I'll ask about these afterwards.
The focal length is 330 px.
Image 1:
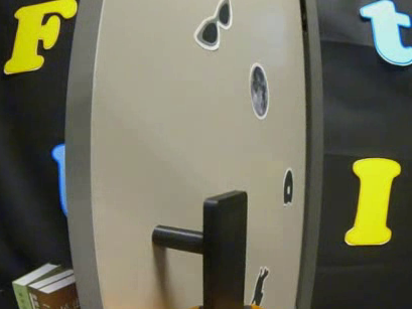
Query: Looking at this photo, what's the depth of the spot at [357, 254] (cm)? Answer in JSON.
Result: {"estimate_cm": 79.6}
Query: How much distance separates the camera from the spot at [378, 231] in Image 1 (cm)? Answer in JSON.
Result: {"estimate_cm": 79.3}
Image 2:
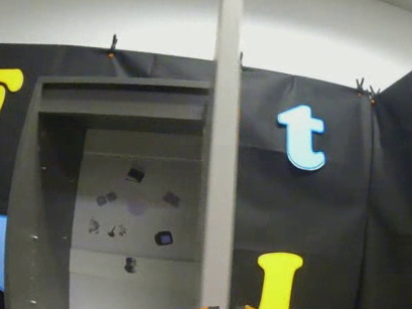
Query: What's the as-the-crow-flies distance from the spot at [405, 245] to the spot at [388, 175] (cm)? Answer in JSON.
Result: {"estimate_cm": 25.5}
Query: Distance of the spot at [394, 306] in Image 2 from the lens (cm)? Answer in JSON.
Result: {"estimate_cm": 73.2}
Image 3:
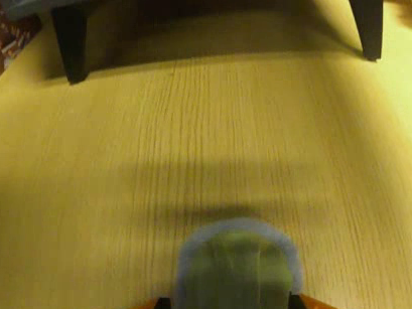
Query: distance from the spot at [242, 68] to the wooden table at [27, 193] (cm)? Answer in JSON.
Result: {"estimate_cm": 24.4}
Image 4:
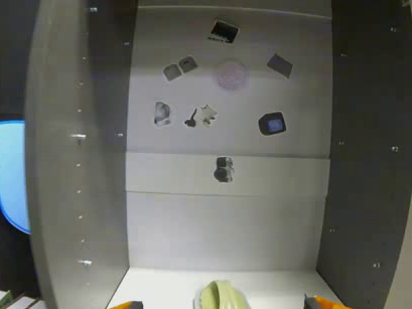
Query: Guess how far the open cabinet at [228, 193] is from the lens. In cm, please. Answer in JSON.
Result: {"estimate_cm": 56.2}
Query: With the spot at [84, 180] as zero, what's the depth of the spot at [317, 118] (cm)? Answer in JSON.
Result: {"estimate_cm": 18.9}
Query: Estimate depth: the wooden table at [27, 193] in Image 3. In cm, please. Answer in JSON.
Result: {"estimate_cm": 25.6}
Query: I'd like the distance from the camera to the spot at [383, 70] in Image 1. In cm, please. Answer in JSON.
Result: {"estimate_cm": 80.2}
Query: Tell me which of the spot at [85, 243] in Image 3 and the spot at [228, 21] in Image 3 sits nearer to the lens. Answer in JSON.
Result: {"estimate": "spot at [85, 243] in Image 3"}
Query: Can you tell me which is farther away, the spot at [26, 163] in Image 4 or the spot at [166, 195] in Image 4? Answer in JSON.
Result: {"estimate": "spot at [166, 195] in Image 4"}
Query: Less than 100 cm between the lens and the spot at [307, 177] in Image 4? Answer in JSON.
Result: {"estimate": true}
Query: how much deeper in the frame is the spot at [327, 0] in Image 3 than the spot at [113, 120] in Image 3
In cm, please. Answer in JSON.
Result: {"estimate_cm": 11.4}
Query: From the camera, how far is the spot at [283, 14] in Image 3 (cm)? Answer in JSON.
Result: {"estimate_cm": 38.8}
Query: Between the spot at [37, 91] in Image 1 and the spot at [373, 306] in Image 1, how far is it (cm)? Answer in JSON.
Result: {"estimate_cm": 123.8}
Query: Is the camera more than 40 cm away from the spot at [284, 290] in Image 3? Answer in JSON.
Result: {"estimate": false}
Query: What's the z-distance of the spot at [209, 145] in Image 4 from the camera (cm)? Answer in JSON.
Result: {"estimate_cm": 55.9}
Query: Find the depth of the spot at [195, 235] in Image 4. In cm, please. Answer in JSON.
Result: {"estimate_cm": 56.8}
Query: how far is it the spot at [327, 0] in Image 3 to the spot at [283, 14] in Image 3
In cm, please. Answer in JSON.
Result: {"estimate_cm": 9.2}
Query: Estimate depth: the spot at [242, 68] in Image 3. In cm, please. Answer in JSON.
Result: {"estimate_cm": 32.2}
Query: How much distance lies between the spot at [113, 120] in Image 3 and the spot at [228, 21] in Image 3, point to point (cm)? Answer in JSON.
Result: {"estimate_cm": 21.4}
